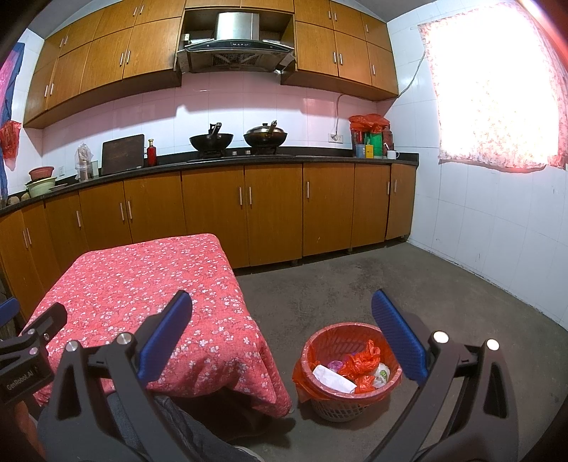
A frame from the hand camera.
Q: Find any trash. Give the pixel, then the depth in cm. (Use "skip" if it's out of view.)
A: <357, 366>, 45 cm
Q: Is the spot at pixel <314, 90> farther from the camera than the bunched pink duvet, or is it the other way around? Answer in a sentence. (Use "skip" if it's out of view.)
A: skip
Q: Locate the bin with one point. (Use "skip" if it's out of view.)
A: <321, 343>
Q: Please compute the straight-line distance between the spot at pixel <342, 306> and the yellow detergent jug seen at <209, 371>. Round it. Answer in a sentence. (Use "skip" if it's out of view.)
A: skip
